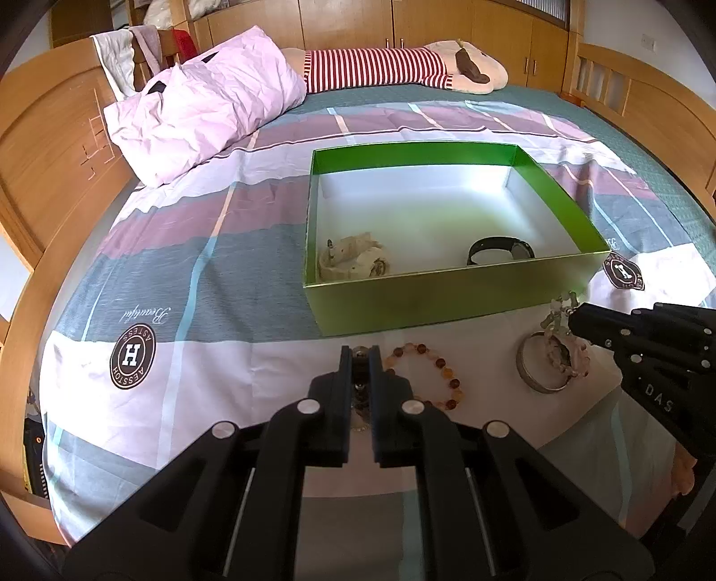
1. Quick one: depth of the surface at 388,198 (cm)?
34.5 centimetres.
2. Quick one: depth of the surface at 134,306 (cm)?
26.5 centimetres.
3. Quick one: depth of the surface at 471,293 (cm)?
20.0 centimetres.
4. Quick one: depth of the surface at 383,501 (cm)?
14.8 centimetres.
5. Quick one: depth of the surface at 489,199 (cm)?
33.7 centimetres.
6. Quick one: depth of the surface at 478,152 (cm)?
30.9 centimetres.
